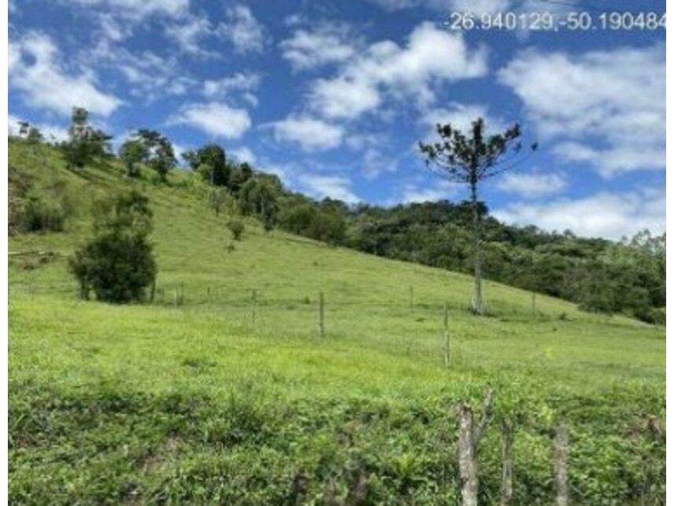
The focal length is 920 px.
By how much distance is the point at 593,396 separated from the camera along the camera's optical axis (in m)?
12.9

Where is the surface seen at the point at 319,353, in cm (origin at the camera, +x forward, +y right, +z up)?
(1903, -36, -209)

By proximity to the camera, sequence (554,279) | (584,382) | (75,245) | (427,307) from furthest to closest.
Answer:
(554,279) → (75,245) → (427,307) → (584,382)

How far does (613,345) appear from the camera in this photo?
3067 cm

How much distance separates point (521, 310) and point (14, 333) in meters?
28.3

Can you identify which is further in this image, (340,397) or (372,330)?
(372,330)

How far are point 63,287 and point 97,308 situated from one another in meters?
16.4

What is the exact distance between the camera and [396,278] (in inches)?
2138

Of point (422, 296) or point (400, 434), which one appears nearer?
point (400, 434)

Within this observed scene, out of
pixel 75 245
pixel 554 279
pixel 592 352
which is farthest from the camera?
pixel 554 279

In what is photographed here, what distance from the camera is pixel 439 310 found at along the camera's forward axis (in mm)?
39719

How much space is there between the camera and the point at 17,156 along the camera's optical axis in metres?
74.4

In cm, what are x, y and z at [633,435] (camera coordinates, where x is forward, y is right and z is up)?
(1158, 375, -231)

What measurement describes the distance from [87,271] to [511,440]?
31.4 m

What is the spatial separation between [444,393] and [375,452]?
2558 mm

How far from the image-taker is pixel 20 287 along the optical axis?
41.7m

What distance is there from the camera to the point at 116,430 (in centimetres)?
1038

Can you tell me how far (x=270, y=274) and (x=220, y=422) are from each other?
40429 millimetres

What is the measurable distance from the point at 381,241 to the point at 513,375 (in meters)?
62.4

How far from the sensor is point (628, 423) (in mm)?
11930

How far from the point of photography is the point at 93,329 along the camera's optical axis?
21266mm

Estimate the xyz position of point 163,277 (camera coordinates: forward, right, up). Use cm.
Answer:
(4816, -913, -128)

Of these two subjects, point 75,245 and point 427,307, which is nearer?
point 427,307
